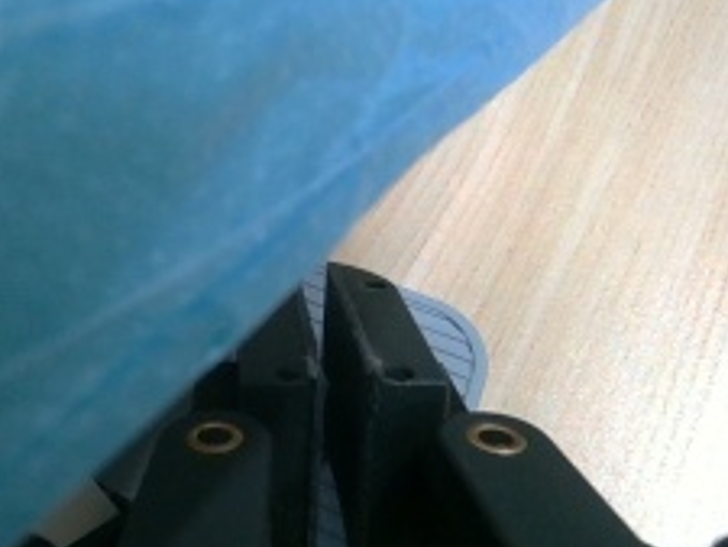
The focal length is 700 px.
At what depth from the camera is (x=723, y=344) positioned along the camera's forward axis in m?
0.132

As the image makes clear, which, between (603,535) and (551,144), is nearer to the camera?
(603,535)

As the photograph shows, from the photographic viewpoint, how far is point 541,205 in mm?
152

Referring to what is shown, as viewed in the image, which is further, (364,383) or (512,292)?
(512,292)

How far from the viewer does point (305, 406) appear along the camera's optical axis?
0.246 ft

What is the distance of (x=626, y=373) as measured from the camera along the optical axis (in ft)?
0.422

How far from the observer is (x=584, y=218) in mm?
150

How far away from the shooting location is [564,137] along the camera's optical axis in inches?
6.49

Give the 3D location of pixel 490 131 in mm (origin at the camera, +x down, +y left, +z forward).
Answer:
(-32, -28, 167)

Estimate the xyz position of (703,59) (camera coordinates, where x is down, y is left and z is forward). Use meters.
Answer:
(-0.050, -0.079, 0.180)

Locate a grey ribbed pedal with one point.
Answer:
[444, 354]

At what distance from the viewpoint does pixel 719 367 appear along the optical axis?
12.9cm

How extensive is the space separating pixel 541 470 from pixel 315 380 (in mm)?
24

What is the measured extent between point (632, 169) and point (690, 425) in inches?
2.30

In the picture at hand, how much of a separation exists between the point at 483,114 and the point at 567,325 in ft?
0.193

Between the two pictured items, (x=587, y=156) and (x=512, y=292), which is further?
(x=587, y=156)

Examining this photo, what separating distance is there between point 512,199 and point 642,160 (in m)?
0.030

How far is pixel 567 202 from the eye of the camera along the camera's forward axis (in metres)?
0.153
